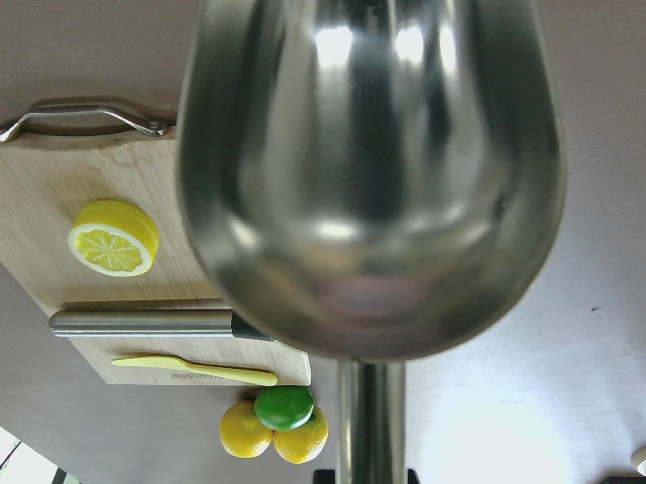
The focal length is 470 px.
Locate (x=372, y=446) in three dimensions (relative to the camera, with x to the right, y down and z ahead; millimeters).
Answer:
(11, 46, 104)

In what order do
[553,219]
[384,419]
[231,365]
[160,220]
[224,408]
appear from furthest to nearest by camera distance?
[224,408] → [231,365] → [160,220] → [553,219] → [384,419]

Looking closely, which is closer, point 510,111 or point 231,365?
point 510,111

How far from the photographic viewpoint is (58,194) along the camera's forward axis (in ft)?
1.072

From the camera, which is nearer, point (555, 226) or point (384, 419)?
point (384, 419)

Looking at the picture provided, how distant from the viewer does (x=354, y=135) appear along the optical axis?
11.4 centimetres

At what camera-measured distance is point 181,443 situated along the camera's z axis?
2.340 ft

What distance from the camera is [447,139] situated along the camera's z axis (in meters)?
0.118

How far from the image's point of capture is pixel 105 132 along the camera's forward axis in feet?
1.004

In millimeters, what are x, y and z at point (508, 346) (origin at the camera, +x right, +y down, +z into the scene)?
(187, 108, 474)

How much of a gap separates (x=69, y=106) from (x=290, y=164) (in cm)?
24.4

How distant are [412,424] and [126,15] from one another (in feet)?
1.859

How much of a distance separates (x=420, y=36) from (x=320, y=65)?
0.100ft

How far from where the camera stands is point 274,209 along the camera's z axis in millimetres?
108

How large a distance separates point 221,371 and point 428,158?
435mm

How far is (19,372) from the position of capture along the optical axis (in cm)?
56.8

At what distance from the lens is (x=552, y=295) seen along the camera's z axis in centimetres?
41.1

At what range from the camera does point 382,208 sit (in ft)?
0.356

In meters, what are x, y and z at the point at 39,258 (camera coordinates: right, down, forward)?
(-0.232, 0.015, 0.380)

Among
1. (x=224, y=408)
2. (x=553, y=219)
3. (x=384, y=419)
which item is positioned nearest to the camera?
(x=384, y=419)

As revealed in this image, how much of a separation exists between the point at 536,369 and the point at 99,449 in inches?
26.39

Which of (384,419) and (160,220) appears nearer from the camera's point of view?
(384,419)

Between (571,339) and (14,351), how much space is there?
0.601m
